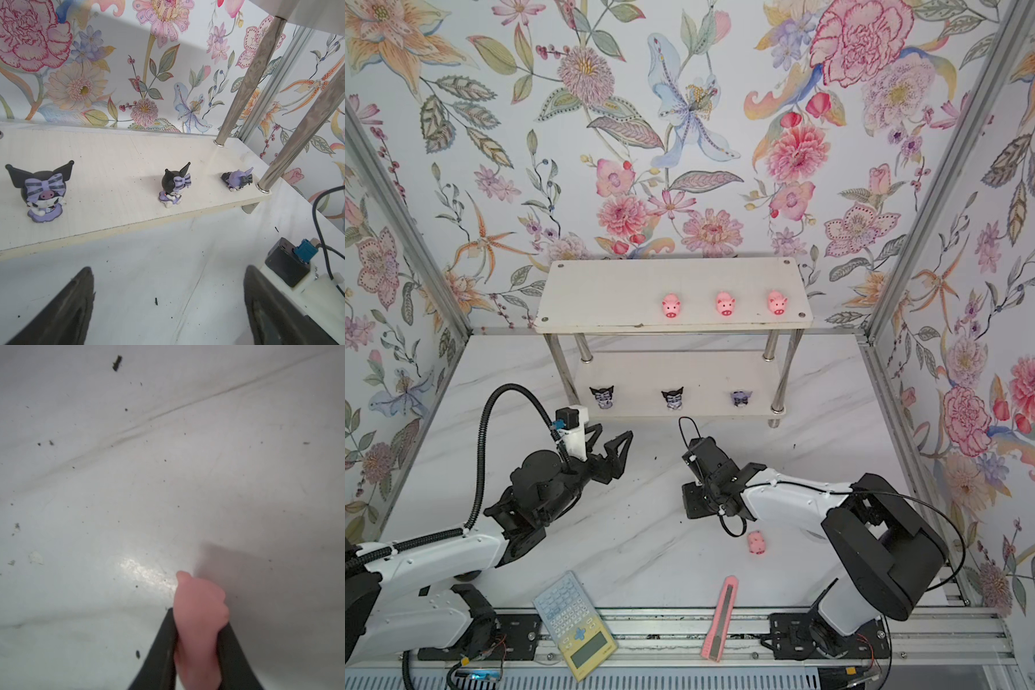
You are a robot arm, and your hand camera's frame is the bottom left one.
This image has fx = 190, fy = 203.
1. What is the depth value of the spot at pixel (205, 392)?
A. 6.7 cm B. 4.8 cm C. 9.4 cm
C
2. How far do you reckon the spot at pixel (137, 612) is from the spot at pixel (51, 485)?
A. 14.0 cm B. 21.1 cm C. 9.3 cm D. 31.9 cm
C
3. How far apart are the spot at pixel (229, 499) and the spot at pixel (338, 450) in real space, point to point?
A. 5.2 cm B. 10.9 cm
A
4. What depth would a depth sensor at the camera report for the spot at pixel (44, 620)?
A. 14.6 cm B. 5.6 cm C. 9.1 cm D. 3.5 cm
A
